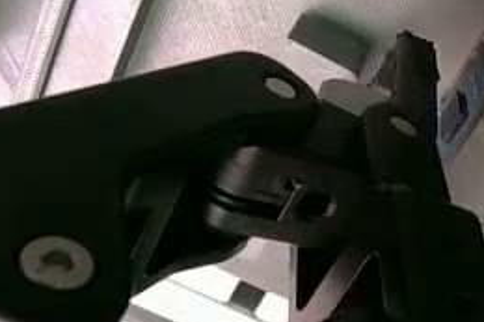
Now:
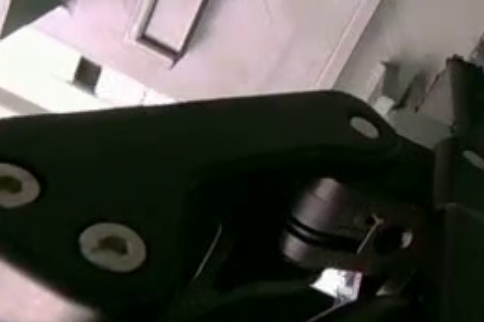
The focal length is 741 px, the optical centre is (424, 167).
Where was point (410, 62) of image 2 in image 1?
hidden
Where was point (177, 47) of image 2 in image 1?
hidden
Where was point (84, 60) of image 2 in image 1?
out of view
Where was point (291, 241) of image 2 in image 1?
moved
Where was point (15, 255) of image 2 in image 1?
on the gripper
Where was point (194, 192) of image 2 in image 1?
on the gripper
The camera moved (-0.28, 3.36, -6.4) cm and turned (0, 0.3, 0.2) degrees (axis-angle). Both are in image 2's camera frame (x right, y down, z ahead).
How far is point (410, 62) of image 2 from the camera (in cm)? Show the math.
In image 1: hidden, so can't triangulate
Depth ≈ 24.4 cm
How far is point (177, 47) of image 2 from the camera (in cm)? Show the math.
In image 1: hidden, so can't triangulate
Depth ≈ 23.5 cm
